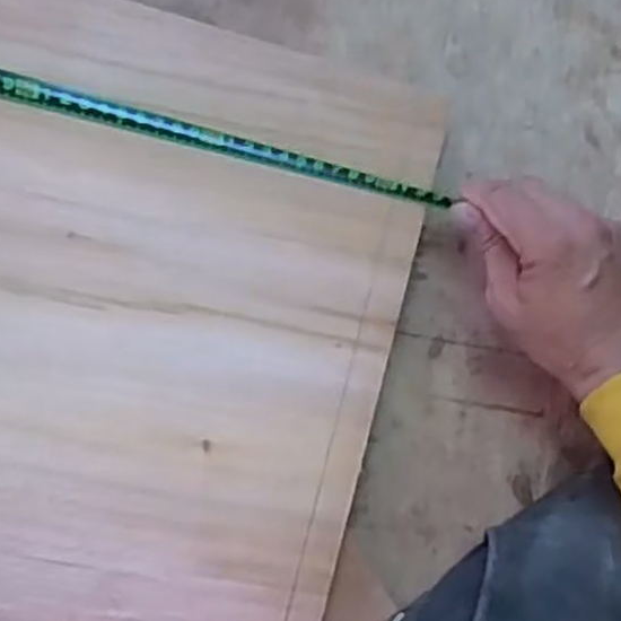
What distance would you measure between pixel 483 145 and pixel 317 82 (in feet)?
0.382

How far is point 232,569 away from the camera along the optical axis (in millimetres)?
502

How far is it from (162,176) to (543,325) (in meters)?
0.217

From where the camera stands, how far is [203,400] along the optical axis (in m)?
0.494

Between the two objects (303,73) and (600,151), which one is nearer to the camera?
(303,73)

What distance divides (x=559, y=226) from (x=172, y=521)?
26.4 cm

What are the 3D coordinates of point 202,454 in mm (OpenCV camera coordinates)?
(-59, 78, 496)

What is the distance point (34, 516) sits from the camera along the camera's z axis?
0.489 m

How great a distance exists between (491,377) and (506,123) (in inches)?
6.28

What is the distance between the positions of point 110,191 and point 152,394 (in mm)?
113

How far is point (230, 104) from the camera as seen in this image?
476mm

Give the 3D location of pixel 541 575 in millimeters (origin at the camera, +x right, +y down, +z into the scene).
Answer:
(118, 135, 451)

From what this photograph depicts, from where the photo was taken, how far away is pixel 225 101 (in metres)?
0.476

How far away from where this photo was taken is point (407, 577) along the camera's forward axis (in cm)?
55.1

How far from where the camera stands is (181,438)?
0.495 metres

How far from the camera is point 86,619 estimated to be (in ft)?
1.649

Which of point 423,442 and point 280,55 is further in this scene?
point 423,442

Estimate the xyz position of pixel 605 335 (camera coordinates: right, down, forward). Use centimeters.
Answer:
(15.3, 1.3, 44.5)

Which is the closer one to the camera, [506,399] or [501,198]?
[501,198]

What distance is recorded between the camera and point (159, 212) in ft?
1.561

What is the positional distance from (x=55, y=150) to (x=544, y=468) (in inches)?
13.64
